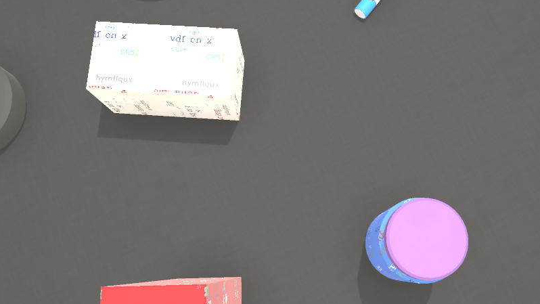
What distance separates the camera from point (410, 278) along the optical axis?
40.9 cm

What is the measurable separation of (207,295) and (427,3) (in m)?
0.387

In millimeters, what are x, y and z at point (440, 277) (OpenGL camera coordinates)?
(123, -90, -392)

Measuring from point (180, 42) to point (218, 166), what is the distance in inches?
4.85

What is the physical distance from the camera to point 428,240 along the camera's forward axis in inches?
15.60

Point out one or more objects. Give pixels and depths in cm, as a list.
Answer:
- jar (417, 241): 39.7 cm
- box (167, 70): 46.3 cm

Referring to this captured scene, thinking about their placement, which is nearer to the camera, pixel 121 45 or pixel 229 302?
pixel 229 302

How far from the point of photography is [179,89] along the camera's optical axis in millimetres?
460

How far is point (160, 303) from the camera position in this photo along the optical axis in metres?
0.297

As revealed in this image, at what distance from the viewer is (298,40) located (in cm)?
54.5

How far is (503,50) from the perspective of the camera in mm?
534

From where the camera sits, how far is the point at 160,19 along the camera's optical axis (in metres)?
0.556

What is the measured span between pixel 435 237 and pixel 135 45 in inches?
11.43

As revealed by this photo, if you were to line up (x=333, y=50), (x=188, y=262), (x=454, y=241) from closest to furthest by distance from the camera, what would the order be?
(x=454, y=241) < (x=188, y=262) < (x=333, y=50)

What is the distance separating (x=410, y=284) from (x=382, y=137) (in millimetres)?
138

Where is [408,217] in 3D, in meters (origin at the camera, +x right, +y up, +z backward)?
(0.102, -0.048, -0.400)

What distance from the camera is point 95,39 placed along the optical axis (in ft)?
1.548

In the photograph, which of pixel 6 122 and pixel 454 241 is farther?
pixel 6 122
